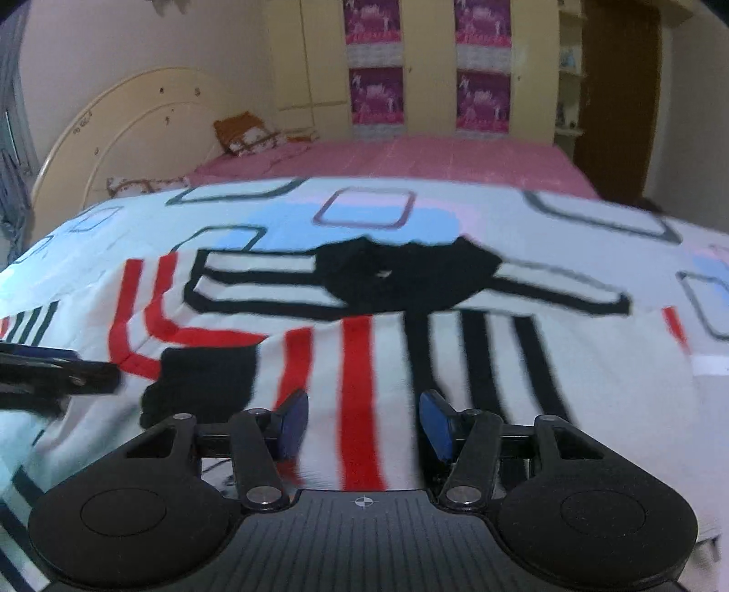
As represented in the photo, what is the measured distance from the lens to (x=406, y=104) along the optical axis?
6.579ft

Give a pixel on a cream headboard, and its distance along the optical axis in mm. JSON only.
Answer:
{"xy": [113, 127], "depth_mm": 913}

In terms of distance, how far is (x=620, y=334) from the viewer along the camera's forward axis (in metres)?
0.190

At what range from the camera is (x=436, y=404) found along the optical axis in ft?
0.364

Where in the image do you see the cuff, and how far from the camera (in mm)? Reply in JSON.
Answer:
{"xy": [205, 382], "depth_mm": 184}

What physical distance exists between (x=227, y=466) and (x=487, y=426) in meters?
0.122

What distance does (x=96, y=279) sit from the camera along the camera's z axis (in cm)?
31.8

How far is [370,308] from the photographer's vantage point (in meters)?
0.236

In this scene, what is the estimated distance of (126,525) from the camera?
0.039m

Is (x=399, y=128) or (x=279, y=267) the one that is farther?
(x=399, y=128)

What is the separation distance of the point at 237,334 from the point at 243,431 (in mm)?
156

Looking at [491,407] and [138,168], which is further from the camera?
[138,168]

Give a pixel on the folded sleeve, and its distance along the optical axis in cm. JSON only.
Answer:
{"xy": [359, 364], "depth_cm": 18.7}

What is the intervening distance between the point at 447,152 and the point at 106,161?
1.451 metres

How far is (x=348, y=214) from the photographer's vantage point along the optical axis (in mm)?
368

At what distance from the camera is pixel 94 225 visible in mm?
470

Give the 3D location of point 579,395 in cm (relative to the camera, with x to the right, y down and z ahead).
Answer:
(12.6, 4.7, 16.2)

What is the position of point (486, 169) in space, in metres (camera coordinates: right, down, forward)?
(0.484, -0.562, 1.166)

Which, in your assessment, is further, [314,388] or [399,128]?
[399,128]

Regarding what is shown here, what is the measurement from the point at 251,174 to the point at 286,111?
44.72 inches

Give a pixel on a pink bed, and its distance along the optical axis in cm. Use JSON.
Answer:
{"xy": [410, 159], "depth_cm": 128.4}
